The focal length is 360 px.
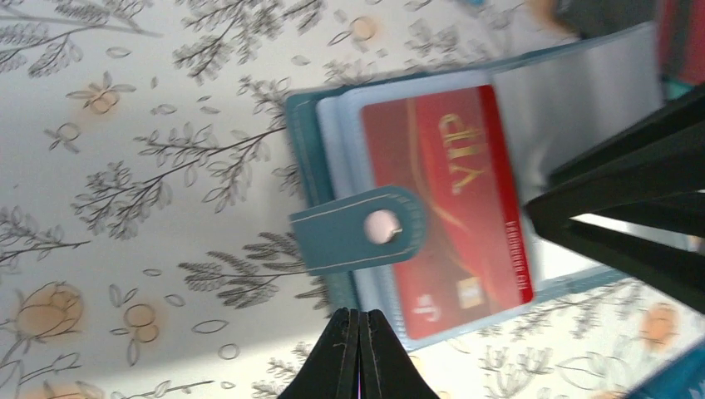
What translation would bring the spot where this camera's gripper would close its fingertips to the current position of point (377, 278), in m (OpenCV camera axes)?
(0.006, -0.007, 0.030)

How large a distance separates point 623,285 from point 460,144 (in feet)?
0.363

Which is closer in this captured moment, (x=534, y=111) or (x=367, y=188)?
(x=367, y=188)

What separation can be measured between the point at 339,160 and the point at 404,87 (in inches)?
1.38

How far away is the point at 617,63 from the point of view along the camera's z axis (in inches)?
5.12

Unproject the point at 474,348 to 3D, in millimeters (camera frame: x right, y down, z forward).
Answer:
(50, 62, 148)

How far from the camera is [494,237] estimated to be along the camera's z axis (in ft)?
0.444

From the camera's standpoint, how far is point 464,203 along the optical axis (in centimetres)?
13.2

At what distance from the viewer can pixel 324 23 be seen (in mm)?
135

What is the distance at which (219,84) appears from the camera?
12.7cm

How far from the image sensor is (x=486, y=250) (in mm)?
135

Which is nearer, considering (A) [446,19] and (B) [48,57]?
(B) [48,57]

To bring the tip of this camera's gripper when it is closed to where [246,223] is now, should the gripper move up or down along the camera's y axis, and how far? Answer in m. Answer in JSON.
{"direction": "up", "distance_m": 0.026}

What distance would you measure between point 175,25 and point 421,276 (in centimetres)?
12.3

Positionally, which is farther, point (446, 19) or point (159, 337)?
point (446, 19)

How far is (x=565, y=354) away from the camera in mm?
158

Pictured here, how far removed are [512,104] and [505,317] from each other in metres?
0.084

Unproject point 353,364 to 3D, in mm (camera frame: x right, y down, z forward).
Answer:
(0, 30, 65)

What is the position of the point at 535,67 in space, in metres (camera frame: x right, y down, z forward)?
(0.071, -0.051, 0.140)

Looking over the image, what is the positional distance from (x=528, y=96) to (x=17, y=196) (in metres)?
0.184

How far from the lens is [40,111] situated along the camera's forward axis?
0.375 feet

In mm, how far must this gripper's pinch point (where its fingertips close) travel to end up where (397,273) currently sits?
35

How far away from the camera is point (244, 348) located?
5.01 inches

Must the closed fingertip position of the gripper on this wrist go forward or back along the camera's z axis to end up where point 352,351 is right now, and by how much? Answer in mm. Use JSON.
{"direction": "back", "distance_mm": 26}

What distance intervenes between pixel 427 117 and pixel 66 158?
0.122 metres
